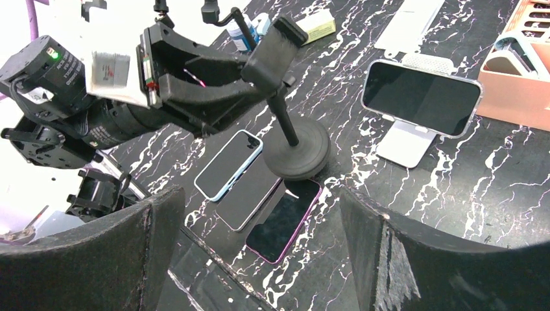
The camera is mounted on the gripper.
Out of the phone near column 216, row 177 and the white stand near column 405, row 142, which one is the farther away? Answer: The phone.
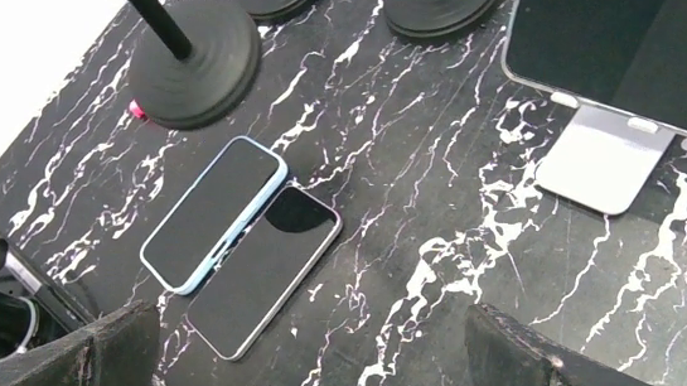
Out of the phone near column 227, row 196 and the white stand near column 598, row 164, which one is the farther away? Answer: The phone.
